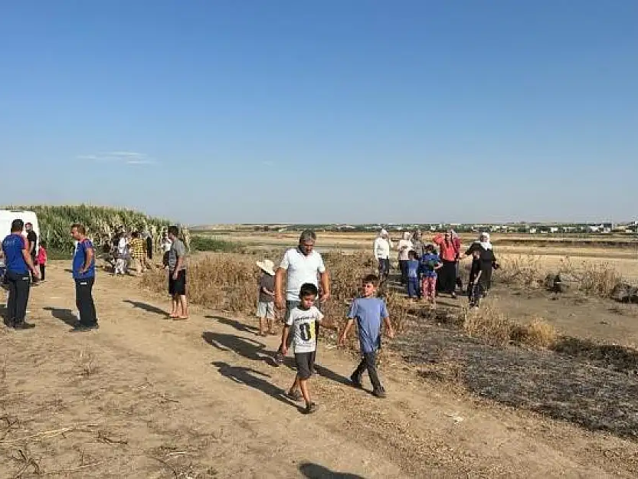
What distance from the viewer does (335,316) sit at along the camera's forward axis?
12.1m

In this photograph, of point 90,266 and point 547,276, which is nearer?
point 90,266

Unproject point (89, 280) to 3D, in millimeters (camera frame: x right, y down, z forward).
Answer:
(-3923, 712, 9985)

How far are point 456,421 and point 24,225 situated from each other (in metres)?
15.0

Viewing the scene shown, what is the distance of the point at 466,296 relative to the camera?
16869 millimetres

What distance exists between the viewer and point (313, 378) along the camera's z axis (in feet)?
25.3

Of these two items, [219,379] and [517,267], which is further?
[517,267]

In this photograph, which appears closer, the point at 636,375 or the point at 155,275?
the point at 636,375

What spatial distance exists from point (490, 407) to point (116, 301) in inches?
390

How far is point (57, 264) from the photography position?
2363cm

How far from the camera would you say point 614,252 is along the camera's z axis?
4724 centimetres

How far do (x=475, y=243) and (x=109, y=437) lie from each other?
11105 mm

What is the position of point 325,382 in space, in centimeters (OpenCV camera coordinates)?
(10, 190, 756)

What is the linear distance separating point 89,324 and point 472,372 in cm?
665

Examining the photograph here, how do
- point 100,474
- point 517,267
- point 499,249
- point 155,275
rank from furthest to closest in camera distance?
point 499,249, point 517,267, point 155,275, point 100,474

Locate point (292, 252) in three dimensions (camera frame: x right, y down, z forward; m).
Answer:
(-0.35, 0.17, 7.55)

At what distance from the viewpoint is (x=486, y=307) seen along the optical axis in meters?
14.0

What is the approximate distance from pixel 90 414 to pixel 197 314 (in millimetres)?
6347

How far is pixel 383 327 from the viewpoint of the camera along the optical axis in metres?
11.5

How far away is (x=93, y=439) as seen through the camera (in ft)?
17.9

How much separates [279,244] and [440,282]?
42.1 meters

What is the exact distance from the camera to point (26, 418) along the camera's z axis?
5.92 metres

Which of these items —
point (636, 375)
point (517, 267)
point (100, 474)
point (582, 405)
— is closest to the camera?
point (100, 474)
